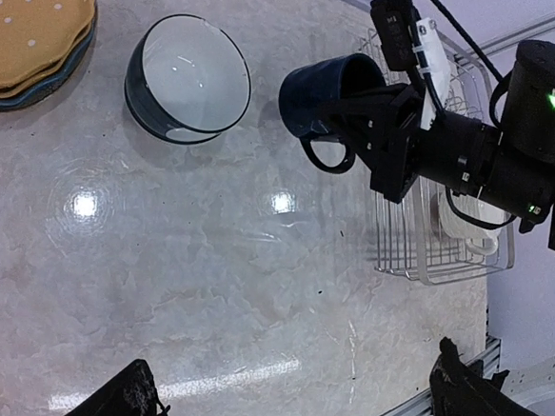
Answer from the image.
does the camera sit more than 400 mm from pixel (465, 3)
True or false?
True.

Is the distance from the camera to pixel (317, 285) smaller than the distance from the camera to pixel (461, 301)? True or false?
True.

Quick one: depth of pixel (164, 403) in mm?
295 mm.

what is distance between pixel (465, 3) and pixel (164, 403)
Answer in mm.
840 mm.

For this image, determine the depth of pixel (197, 326). Answer in mm.
328 mm.

